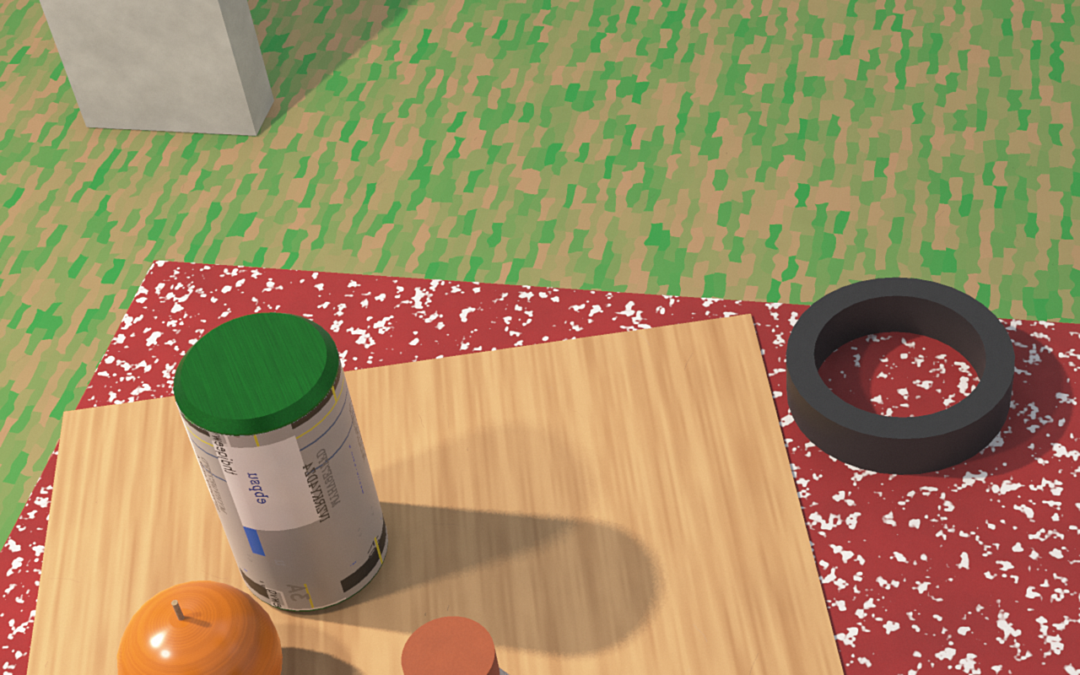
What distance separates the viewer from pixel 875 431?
0.752 metres

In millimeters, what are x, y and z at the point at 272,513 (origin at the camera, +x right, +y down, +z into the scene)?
(-107, 70, 694)

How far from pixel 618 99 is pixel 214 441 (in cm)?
185.8

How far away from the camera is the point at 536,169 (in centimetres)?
238.2

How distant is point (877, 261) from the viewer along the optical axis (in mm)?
2181

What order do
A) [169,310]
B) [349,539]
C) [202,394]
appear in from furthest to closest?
[169,310] > [349,539] > [202,394]

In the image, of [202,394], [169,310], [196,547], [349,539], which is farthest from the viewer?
[169,310]

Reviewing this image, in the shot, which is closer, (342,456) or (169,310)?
(342,456)

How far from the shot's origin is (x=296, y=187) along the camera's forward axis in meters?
2.410

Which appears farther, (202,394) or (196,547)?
(196,547)

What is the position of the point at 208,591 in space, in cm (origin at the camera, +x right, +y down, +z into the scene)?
(-13.1, 10.0, 68.8)

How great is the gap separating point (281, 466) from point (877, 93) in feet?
6.149

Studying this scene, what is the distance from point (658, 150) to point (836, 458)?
1637mm

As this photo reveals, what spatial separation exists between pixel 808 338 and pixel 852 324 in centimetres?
3.3

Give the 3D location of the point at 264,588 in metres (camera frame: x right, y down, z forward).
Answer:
(-0.117, 0.106, 0.736)

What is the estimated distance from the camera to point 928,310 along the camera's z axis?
0.809 metres

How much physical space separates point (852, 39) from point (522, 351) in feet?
5.860

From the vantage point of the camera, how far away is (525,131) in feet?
8.017

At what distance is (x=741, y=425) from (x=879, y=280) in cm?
9.8

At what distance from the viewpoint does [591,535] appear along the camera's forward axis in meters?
0.758

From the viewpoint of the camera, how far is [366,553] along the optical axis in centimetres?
73.7

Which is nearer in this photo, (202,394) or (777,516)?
(202,394)

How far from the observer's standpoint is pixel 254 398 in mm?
667
